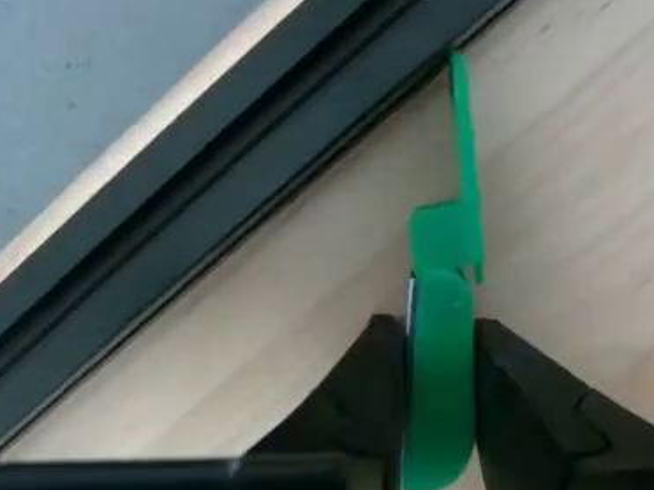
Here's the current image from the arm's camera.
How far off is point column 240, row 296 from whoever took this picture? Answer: 9.8 cm
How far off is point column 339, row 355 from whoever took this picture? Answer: 9.7 cm
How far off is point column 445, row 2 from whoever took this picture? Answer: 8.5 cm
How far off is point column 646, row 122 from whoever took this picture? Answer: 8.5 cm
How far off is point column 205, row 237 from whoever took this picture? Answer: 9.6 cm
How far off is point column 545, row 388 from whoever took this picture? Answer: 7.4 cm
